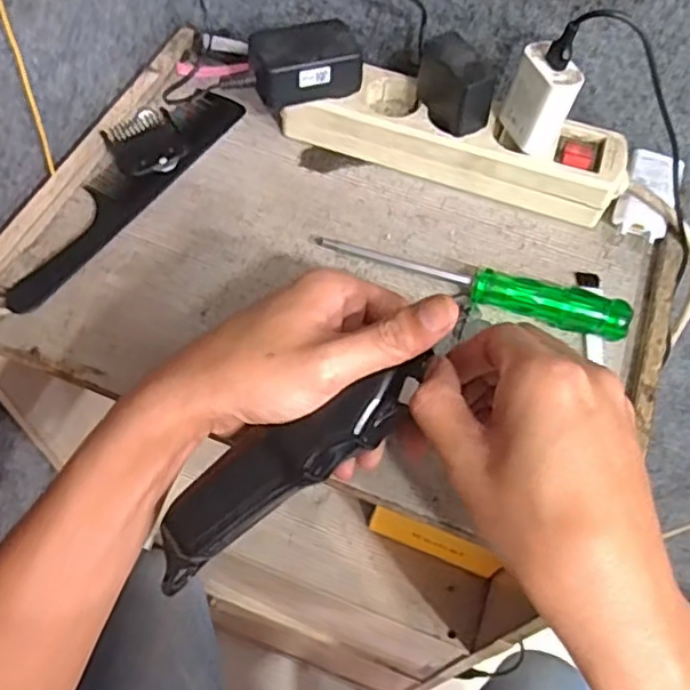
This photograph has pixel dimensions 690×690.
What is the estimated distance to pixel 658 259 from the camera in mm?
444

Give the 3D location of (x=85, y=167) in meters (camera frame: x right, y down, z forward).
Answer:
(-0.174, -0.119, 0.457)

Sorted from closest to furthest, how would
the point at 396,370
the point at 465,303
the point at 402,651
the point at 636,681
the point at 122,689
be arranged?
the point at 636,681
the point at 396,370
the point at 465,303
the point at 122,689
the point at 402,651

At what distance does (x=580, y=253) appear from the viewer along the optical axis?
1.477ft

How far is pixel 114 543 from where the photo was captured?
32.8 centimetres

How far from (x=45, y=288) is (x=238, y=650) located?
89.0 centimetres

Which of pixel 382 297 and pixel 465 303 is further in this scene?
pixel 465 303

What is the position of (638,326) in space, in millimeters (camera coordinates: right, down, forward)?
(183, -12, 424)

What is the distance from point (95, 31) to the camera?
1.476 feet

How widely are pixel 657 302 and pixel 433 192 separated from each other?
0.531ft

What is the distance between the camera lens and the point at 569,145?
45.1 centimetres

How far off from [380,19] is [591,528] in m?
0.373

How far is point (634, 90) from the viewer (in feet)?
1.470

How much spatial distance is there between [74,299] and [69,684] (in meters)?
0.209

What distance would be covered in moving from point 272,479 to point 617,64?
1.117ft

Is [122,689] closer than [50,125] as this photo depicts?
No

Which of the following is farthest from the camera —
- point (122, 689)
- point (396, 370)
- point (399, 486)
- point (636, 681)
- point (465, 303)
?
point (122, 689)

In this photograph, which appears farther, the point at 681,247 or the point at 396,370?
the point at 681,247

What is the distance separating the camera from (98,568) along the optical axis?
32.7cm

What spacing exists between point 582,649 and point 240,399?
0.170 m

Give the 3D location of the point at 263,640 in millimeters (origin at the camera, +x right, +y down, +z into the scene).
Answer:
(-133, 481, 1110)

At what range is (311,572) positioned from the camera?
2.012 feet

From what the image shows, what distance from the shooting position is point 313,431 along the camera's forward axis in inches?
12.75
